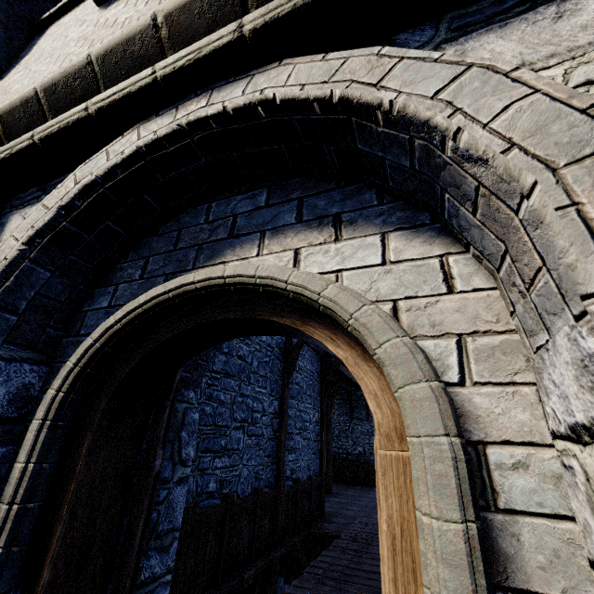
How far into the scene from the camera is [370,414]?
57.1 feet

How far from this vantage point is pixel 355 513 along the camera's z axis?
9.40 m

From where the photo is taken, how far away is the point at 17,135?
2.46 m

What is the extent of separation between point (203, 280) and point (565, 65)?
5.78 ft

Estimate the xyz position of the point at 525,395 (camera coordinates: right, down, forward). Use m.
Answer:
(0.78, 0.34, 1.01)

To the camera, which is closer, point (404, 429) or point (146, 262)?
point (404, 429)

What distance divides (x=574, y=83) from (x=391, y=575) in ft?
5.85

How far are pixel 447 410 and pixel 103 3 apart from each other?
4.60m

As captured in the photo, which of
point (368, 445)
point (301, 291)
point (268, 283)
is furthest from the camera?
point (368, 445)

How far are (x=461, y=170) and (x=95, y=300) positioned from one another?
2428 millimetres

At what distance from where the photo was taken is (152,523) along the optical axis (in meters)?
2.68

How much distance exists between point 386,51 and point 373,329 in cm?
116

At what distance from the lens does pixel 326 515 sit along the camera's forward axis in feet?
29.4

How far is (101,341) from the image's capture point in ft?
5.96

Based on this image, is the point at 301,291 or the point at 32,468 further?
the point at 32,468

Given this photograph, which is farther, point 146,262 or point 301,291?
point 146,262

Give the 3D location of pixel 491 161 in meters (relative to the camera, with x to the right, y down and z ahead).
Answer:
(0.57, -0.40, 0.87)

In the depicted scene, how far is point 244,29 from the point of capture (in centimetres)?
155

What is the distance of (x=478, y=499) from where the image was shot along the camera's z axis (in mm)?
946

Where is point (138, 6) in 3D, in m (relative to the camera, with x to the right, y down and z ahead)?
(-1.26, -2.31, 2.36)

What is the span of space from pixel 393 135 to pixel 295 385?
776cm

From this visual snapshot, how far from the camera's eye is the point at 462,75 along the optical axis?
1.02 m

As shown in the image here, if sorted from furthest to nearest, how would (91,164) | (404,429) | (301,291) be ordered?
(91,164) → (301,291) → (404,429)
